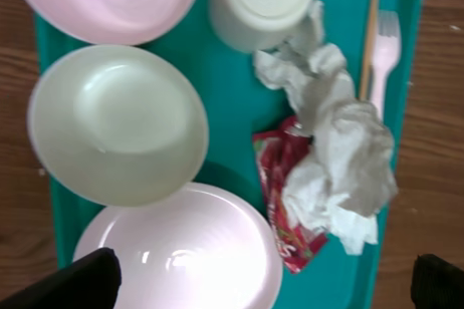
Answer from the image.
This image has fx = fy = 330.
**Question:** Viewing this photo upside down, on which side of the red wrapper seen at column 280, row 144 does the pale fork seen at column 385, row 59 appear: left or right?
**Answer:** left

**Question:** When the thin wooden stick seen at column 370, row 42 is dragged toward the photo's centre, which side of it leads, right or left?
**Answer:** left

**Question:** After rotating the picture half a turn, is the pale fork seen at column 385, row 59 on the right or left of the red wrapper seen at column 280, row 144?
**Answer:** left

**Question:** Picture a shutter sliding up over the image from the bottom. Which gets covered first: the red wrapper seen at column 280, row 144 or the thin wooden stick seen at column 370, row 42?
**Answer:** the red wrapper

